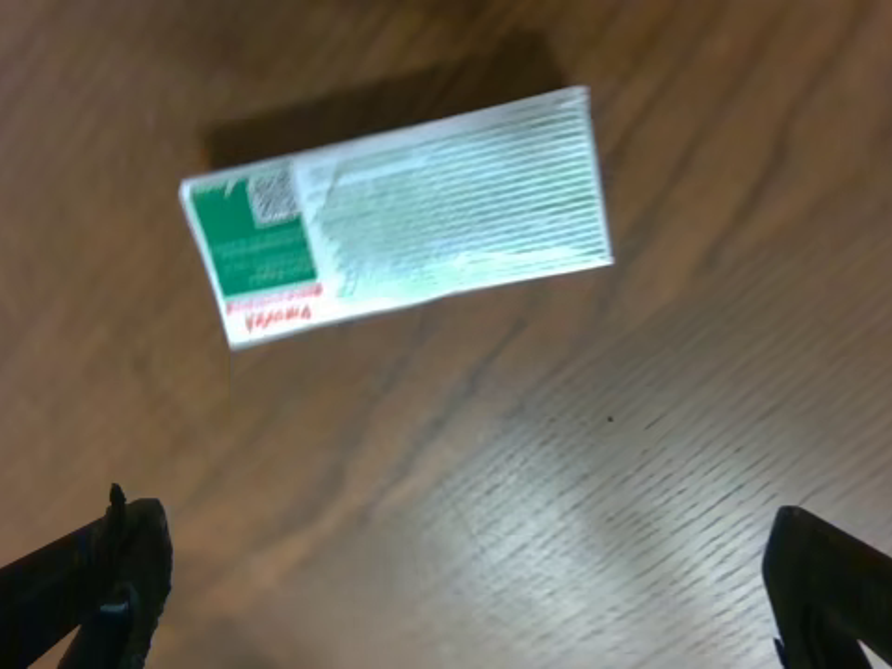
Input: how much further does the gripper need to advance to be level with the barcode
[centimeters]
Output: 10.2
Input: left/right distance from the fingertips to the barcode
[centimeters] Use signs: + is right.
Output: -5.6
